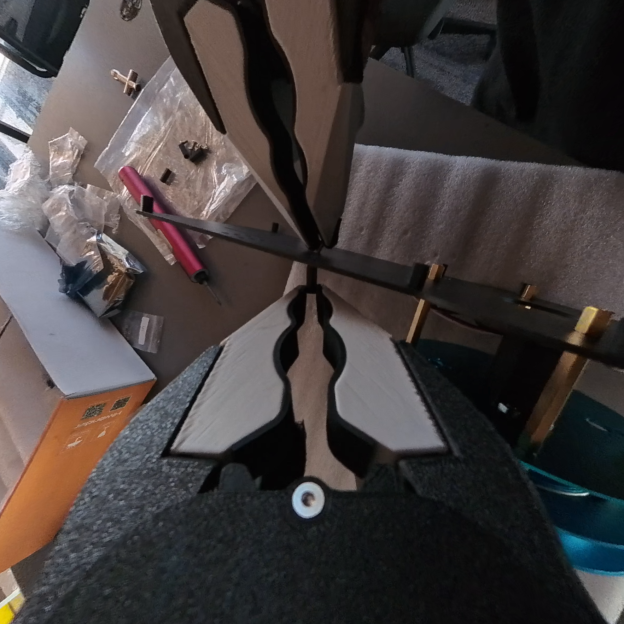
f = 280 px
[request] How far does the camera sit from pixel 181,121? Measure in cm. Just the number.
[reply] 31.0
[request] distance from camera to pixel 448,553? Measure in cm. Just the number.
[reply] 4.5
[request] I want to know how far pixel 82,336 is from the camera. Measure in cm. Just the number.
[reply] 29.0
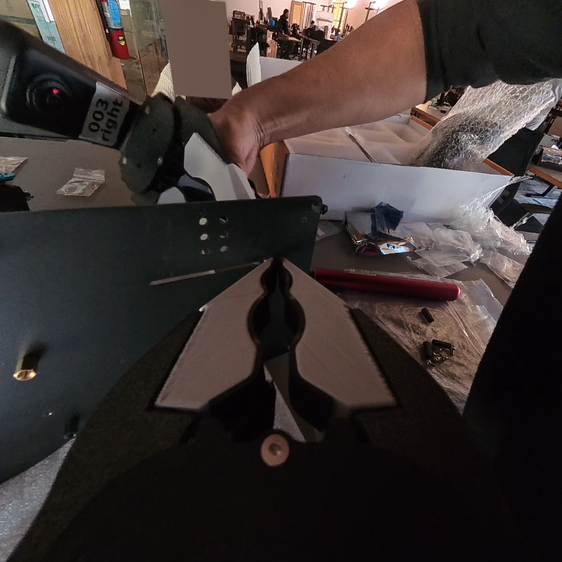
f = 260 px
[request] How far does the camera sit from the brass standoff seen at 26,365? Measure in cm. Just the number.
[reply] 10.8
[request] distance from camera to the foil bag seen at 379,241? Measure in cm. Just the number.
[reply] 32.3
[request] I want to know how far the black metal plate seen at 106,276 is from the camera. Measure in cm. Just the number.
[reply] 11.1
